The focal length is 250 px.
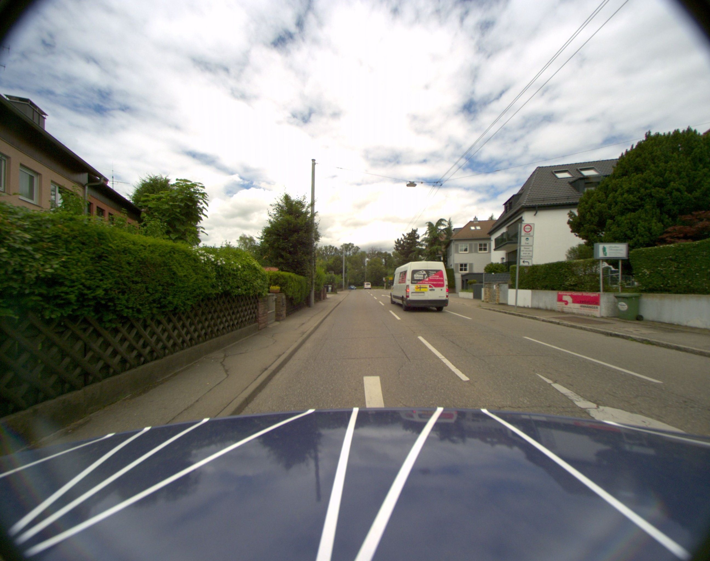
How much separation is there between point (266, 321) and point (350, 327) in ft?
9.57

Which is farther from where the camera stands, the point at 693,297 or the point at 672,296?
the point at 672,296

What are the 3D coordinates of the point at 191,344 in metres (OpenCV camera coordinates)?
(-2.90, 1.08, 4.37)

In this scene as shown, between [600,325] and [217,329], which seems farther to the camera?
[600,325]

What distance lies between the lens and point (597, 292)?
9.47 metres

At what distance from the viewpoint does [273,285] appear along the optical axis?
9.66m

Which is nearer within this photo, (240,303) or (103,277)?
(103,277)

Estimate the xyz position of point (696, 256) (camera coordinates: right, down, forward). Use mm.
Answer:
(9821, -779, 7189)

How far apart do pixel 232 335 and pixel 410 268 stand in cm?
789

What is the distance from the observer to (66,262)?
2450mm

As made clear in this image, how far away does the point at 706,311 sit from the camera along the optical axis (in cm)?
701

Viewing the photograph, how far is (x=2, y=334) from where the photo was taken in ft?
6.77

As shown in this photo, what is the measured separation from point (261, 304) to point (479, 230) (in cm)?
3709

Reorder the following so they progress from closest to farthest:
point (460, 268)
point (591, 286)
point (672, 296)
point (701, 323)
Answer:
point (701, 323), point (672, 296), point (591, 286), point (460, 268)

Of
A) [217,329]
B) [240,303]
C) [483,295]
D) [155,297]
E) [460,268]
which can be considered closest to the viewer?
[155,297]

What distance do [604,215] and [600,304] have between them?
13.8 ft

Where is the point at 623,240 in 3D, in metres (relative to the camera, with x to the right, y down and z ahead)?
(9.88, -1.58, 9.20)

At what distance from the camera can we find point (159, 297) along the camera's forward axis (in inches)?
134

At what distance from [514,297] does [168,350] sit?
16.2 m

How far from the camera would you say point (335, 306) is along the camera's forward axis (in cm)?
1585

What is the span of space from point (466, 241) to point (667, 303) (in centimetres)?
3467

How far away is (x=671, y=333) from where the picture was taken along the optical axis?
6378mm

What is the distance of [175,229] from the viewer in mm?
10953
